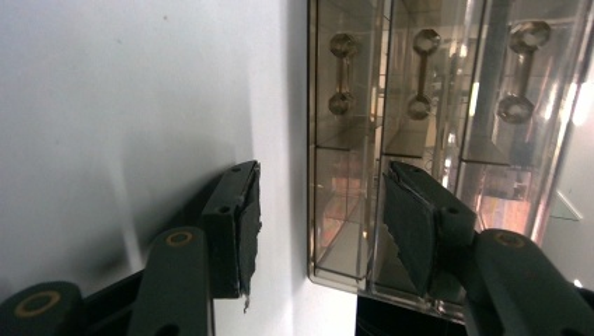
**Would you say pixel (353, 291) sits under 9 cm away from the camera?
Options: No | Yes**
No

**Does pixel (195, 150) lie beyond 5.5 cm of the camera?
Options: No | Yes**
Yes

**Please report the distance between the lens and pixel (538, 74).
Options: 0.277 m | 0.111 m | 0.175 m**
0.111 m

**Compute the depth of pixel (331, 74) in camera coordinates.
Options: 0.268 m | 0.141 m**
0.141 m

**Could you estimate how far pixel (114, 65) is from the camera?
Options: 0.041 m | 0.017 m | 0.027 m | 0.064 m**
0.064 m

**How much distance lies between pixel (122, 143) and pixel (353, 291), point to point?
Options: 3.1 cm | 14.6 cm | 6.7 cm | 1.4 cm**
14.6 cm

